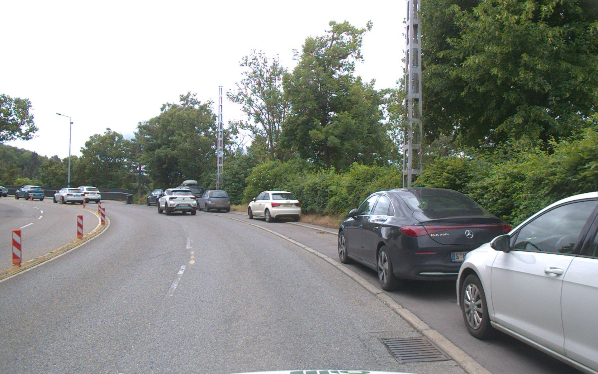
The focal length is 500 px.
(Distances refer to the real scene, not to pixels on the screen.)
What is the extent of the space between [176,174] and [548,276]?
4626cm

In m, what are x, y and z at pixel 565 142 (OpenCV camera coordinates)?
(3.58, -0.53, 6.88)

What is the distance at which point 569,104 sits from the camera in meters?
11.7

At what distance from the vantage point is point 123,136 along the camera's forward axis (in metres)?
69.5

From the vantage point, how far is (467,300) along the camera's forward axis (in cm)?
541

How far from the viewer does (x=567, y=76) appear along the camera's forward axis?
11469mm

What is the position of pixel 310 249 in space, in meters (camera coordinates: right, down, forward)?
(0.17, 1.59, 12.80)

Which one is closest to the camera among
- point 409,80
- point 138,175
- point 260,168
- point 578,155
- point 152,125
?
point 578,155

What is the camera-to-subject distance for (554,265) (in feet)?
12.6

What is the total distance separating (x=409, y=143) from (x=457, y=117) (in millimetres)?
3871

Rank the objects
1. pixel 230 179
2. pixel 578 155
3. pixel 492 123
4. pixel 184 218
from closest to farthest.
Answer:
pixel 578 155 → pixel 492 123 → pixel 184 218 → pixel 230 179

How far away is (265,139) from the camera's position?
46.3 metres

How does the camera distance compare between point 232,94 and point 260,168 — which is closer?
point 260,168

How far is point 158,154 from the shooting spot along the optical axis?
43389mm

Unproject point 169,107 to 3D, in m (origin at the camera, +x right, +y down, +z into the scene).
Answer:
(-12.94, -7.03, 48.37)

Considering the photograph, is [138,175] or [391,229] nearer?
[391,229]

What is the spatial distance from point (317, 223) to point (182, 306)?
15.8 metres

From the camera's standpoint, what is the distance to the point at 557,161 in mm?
6775

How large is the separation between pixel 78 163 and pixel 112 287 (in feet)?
220

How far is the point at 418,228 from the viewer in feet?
22.7

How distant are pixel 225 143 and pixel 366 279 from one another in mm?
39286

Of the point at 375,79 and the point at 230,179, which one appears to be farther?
the point at 230,179

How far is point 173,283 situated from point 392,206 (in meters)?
3.80
